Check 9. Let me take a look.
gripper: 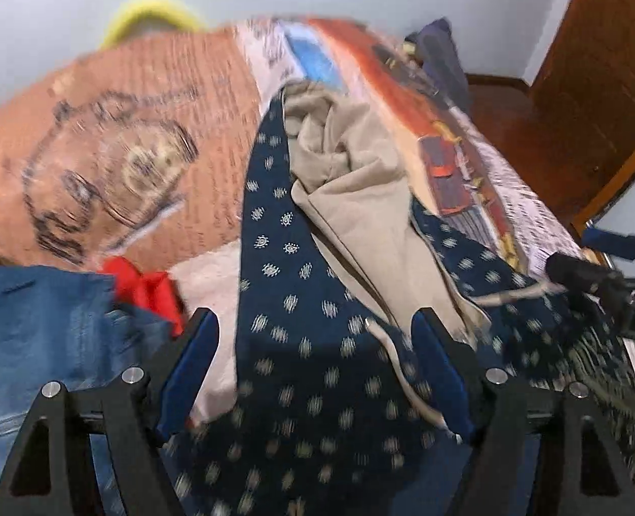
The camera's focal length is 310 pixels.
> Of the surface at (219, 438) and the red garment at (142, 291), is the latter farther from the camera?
Yes.
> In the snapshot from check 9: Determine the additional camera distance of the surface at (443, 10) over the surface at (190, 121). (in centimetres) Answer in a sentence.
The distance from the camera to the surface at (443, 10) minus the distance to the surface at (190, 121) comes out to 68.1 cm.
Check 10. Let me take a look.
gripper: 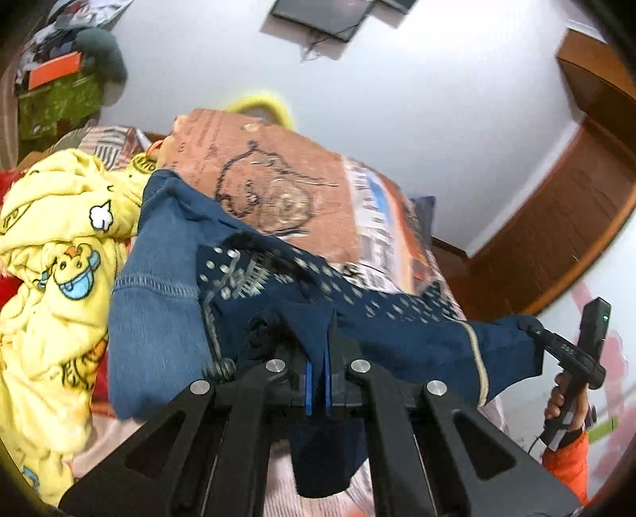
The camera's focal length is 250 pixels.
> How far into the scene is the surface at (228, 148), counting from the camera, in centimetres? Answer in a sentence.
The surface at (228, 148) appears at a camera distance of 39.6 cm.
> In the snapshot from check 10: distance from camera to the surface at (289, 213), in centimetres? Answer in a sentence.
Along the camera's viewing axis, the surface at (289, 213) is 48.3 cm out.
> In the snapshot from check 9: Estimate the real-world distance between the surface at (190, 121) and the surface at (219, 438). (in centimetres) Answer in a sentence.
A string stretched from the surface at (190, 121) to the surface at (219, 438) would measure 33.3 cm.
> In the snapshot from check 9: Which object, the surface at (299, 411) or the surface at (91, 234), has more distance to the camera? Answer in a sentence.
When the surface at (299, 411) and the surface at (91, 234) are compared by camera distance, the farther is the surface at (91, 234).
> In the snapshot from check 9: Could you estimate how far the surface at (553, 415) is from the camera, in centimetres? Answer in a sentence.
The surface at (553, 415) lies at roughly 5.6 cm from the camera.
